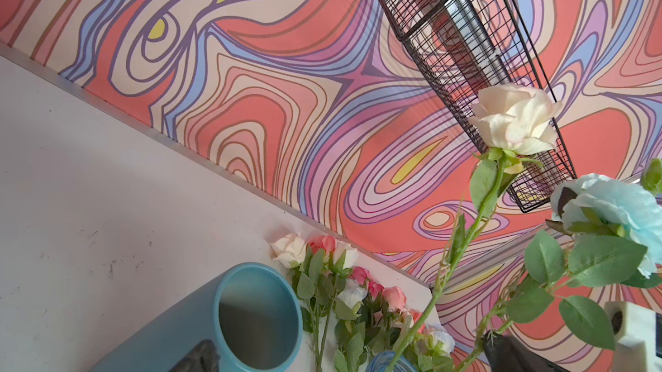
**Viewed from the camera, which direction does the teal ceramic cylinder at <240, 311> move if it trades places with the white flower at <515, 111>: right or left?**
Right

**If you trim the photo inward from its left edge, which gets cut off first, the white flower at <515, 111> or the teal ceramic cylinder at <240, 311>?**
The teal ceramic cylinder

